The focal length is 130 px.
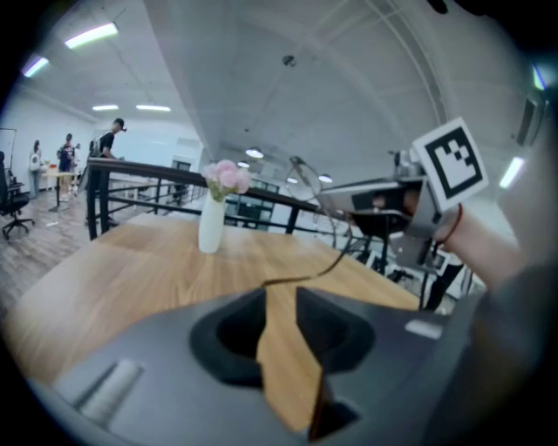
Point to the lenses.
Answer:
(307, 178)

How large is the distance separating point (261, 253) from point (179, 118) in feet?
16.265

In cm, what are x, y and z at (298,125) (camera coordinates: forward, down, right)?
(337.0, -293.1, 56.3)

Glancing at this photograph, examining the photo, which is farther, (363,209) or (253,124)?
(253,124)

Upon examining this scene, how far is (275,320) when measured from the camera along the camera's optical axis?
230 millimetres

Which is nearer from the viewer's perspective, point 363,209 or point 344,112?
point 363,209

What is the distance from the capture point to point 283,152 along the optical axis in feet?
16.766

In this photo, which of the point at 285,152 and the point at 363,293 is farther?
the point at 285,152

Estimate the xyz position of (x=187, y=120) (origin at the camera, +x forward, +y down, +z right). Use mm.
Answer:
(2895, -3116, -2786)

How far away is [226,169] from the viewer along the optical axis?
315 millimetres

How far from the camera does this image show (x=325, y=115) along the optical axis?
2782 mm

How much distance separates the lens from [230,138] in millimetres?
4367

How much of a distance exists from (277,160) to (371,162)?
4053 millimetres

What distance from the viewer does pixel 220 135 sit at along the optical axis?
3.987 meters

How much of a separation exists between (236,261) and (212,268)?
0.087 m

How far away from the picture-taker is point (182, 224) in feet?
1.823

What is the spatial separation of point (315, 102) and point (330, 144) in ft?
5.892

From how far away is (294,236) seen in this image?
2.947 ft
